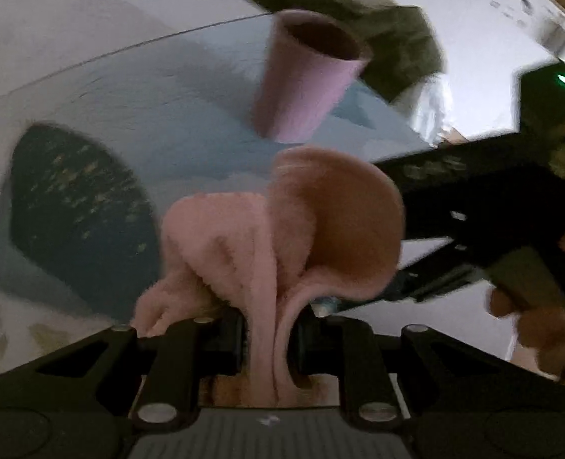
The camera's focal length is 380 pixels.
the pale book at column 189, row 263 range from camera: Not found
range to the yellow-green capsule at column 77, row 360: Not in view
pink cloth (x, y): column 282, row 230
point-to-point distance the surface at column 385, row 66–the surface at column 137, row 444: 63.6 cm
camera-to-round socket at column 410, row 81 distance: Not in the image
